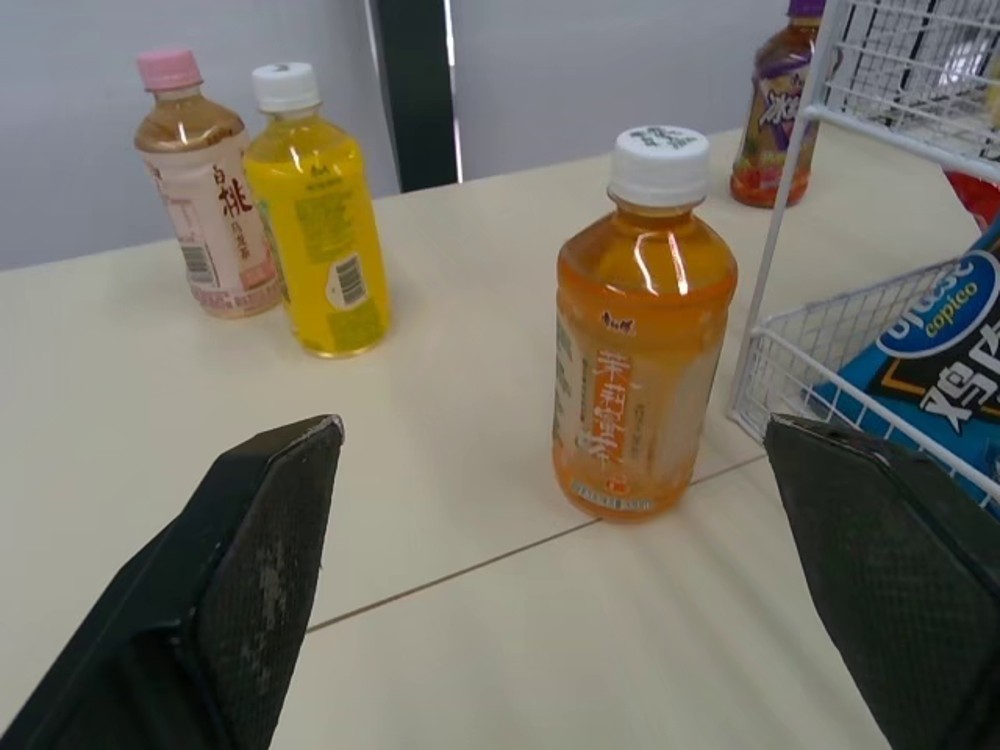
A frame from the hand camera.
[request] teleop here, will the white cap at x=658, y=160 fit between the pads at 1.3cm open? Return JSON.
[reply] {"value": false}
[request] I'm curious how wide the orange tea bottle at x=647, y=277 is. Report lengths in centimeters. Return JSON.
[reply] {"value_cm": 6}
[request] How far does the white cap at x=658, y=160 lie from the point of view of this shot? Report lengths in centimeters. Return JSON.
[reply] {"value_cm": 18}
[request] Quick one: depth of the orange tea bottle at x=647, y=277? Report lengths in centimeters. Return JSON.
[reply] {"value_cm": 20}
